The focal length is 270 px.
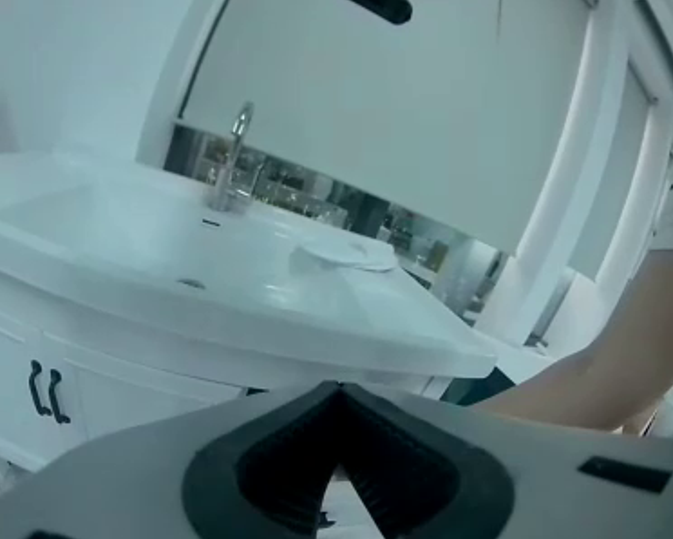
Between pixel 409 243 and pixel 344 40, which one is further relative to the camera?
pixel 409 243

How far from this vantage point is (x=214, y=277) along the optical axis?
0.559 metres

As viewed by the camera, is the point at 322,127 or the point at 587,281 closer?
the point at 322,127

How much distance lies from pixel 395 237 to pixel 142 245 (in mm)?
1214

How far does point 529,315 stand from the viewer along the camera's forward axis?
1.196 metres

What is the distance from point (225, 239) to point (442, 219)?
2.712ft

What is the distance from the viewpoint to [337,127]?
2.678 feet

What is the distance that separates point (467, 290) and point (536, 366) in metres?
0.644

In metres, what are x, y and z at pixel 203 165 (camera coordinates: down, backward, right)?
(-0.410, -0.973, -0.529)

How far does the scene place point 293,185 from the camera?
1.084 metres

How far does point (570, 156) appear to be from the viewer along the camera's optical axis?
1.007 metres

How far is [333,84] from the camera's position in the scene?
75.9 centimetres

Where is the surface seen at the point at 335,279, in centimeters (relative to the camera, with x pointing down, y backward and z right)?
(2.1, -56.4, -0.2)

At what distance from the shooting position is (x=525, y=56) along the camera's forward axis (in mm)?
843

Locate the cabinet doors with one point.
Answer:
(46,389)

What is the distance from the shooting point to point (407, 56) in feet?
2.515

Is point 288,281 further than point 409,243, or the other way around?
point 409,243

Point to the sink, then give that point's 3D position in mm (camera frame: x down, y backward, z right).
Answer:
(172, 243), at (-52, -522, -345)

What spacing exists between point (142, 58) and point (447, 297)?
5.758 feet
